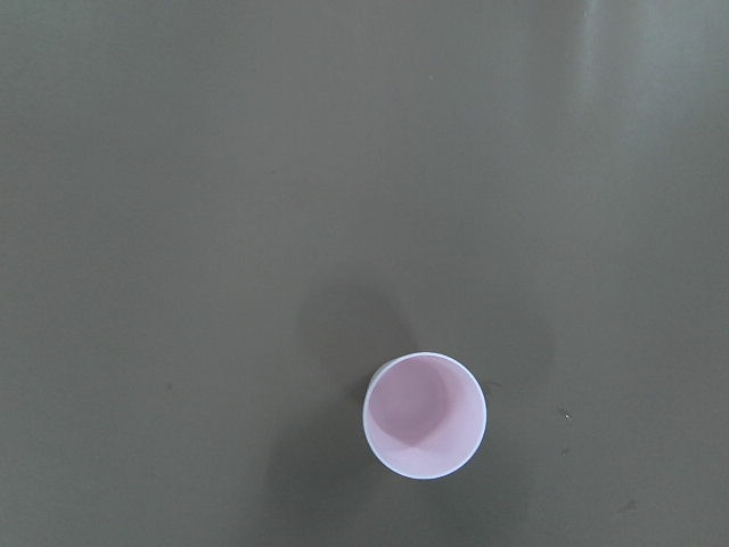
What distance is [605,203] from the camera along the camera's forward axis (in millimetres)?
430

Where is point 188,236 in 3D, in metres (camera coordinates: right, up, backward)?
(-0.134, 0.030, -0.401)

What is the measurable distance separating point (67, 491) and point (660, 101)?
1.820ft

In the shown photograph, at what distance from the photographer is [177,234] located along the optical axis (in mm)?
401

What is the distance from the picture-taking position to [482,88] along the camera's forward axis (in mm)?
427

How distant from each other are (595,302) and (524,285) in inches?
2.35

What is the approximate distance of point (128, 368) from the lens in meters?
0.392

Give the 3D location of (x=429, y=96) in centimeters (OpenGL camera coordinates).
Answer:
(5.2, 14.4, -42.3)

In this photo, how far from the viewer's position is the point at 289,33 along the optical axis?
41.7cm

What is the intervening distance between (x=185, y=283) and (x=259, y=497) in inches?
6.66

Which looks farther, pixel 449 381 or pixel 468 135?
pixel 468 135

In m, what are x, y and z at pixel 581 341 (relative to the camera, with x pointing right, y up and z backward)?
(0.173, -0.052, -0.422)

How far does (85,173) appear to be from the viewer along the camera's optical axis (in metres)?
0.398

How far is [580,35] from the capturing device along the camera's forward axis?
43.7 centimetres

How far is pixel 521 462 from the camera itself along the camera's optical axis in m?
0.412

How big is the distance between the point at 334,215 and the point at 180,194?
118 mm

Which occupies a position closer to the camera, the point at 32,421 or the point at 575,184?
the point at 32,421

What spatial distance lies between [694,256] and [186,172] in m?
0.413

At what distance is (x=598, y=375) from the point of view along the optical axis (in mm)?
421

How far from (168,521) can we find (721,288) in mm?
472

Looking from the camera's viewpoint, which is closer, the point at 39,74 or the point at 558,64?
the point at 39,74
